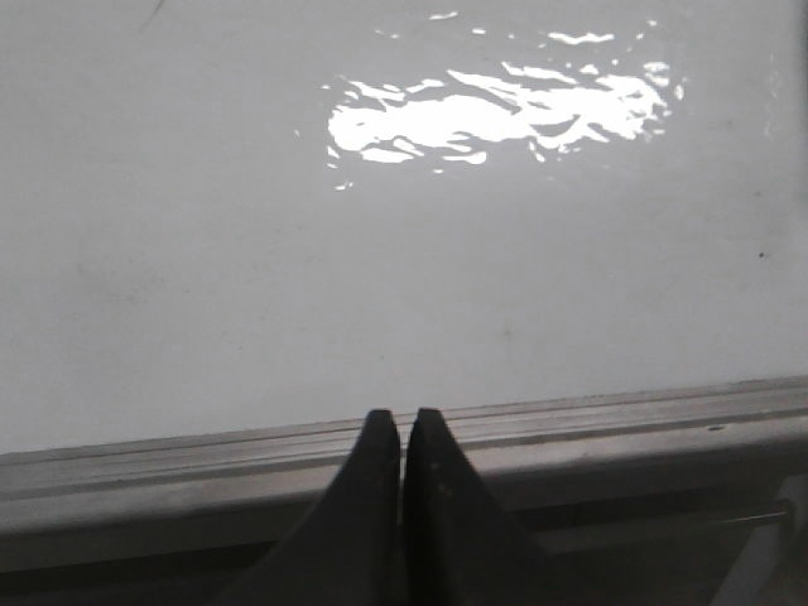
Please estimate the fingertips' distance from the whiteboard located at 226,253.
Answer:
0.08 meters, roughly.
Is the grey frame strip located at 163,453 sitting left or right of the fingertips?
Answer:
Looks like left.
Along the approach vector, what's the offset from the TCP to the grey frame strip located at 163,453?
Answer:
Approx. 0.03 meters.
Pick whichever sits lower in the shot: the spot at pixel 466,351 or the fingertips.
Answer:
The fingertips are lower in the shot.
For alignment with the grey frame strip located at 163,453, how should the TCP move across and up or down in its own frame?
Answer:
Go 0.06 meters left and 0.02 meters down.
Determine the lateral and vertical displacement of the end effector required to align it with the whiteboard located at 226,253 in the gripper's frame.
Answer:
Move 0.05 meters left and 0.02 meters up.
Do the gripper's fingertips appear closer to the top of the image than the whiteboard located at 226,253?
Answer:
No.
